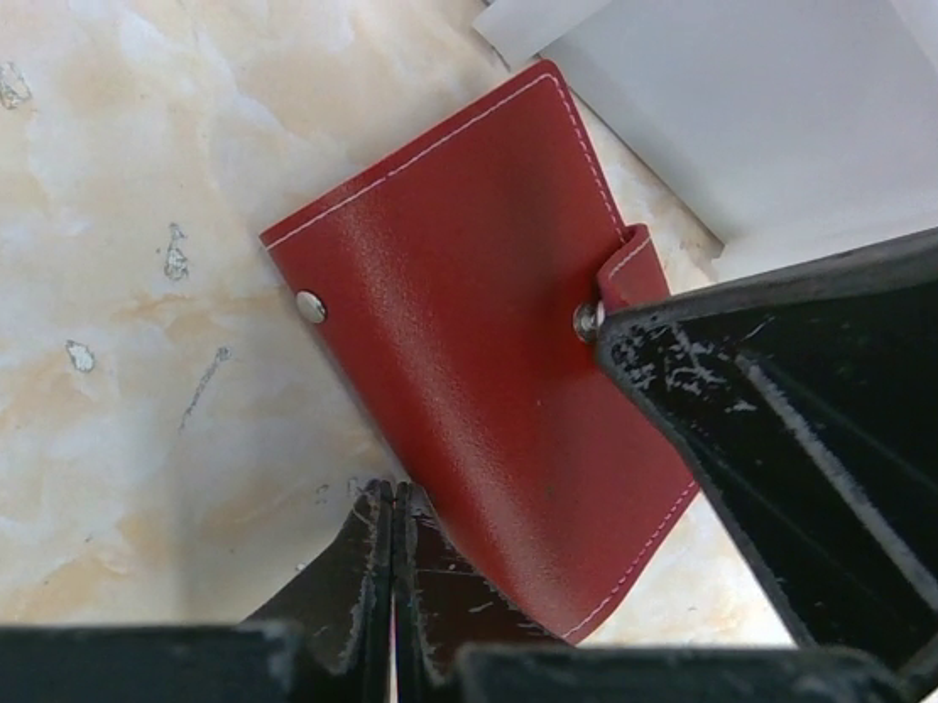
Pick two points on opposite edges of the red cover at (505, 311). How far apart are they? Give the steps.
True size ≈ 10.6 cm
Opposite edges: (404, 147), (653, 549)
Apparent size = √((653 - 404)² + (549 - 147)²) = 473 px
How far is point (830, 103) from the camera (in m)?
0.142
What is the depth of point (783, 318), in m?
0.106
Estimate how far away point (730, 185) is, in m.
0.180
